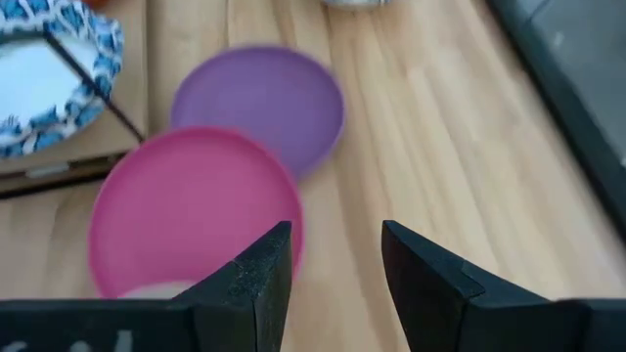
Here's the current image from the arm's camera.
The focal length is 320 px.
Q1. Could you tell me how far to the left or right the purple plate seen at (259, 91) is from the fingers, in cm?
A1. About 7.4 centimetres left, I think.

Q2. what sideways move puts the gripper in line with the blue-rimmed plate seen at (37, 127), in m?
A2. Approximately 0.237 metres left.

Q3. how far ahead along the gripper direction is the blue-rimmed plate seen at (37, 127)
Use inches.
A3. Estimated 6.4 inches.

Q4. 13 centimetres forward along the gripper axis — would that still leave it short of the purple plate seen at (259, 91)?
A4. yes

